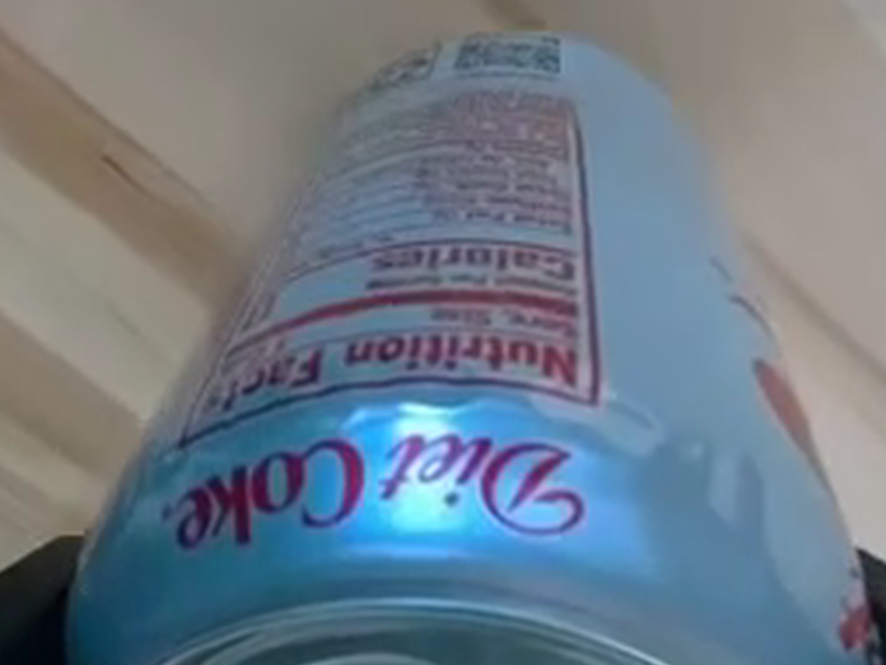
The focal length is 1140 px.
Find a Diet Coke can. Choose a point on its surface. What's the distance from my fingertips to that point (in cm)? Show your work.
Where the fingertips would meet: at (451, 591), depth: about 11.0 cm
Diet Coke can: at (495, 593), depth: about 7.3 cm
Ahead = object depth - fingertip depth = 7.3 - 11.0 = -3.7 cm
Right of the fingertips: about -0.1 cm
Down from the fingertips: about -0.6 cm
Straight-line distance = sqrt(ahead^2 + right^2 + down^2) = sqrt((-3.7)^2 + (-0.1)^2 + (-0.6)^2) = 3.7 cm
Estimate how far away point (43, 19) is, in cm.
17.7
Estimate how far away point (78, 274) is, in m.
0.199
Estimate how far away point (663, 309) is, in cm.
9.4
